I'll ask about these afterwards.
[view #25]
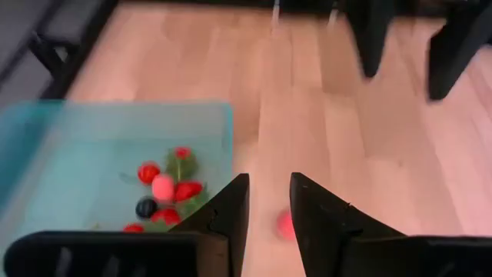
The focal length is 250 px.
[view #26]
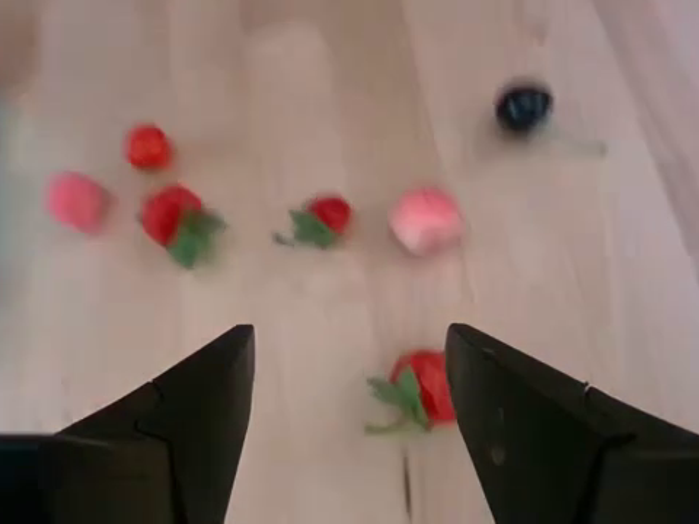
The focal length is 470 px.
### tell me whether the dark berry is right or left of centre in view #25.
Left.

